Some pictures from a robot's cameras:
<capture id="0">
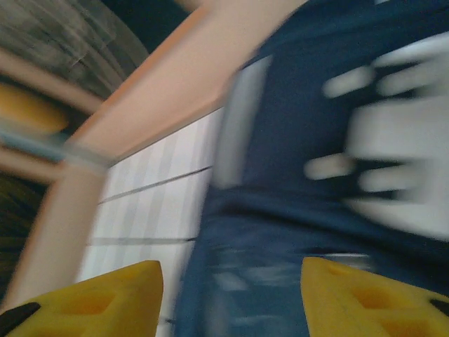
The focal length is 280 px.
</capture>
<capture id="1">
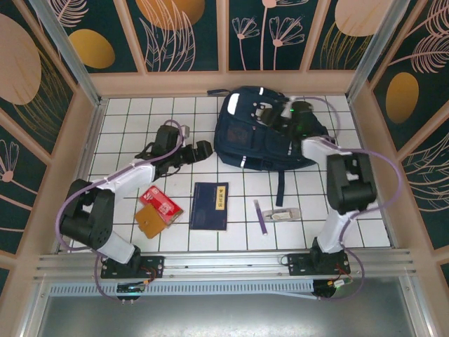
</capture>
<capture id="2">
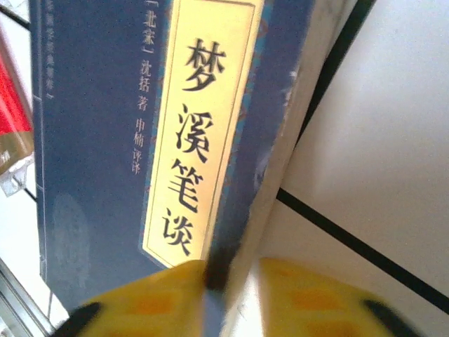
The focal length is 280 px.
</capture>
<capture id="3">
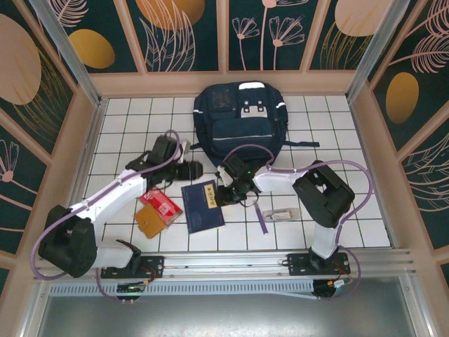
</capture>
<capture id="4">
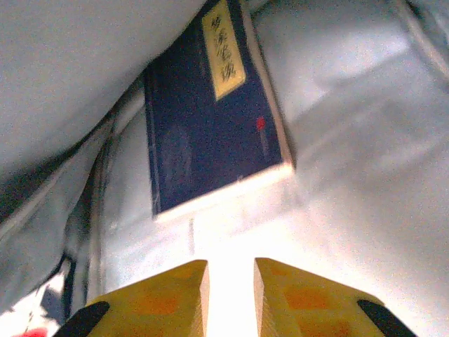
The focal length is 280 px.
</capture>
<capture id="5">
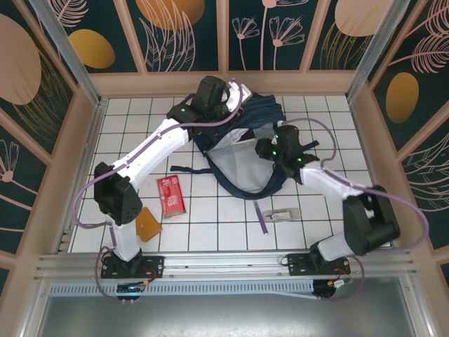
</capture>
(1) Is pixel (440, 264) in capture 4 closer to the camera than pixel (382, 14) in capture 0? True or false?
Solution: True.
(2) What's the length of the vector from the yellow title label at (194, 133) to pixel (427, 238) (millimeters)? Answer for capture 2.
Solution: 67
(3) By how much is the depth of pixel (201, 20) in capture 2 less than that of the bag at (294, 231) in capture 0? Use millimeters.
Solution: 111
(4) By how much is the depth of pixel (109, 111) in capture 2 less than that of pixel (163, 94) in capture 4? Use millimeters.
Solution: 167
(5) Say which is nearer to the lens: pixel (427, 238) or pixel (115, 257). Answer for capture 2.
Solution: pixel (427, 238)
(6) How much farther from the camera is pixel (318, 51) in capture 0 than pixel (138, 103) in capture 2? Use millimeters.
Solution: 124
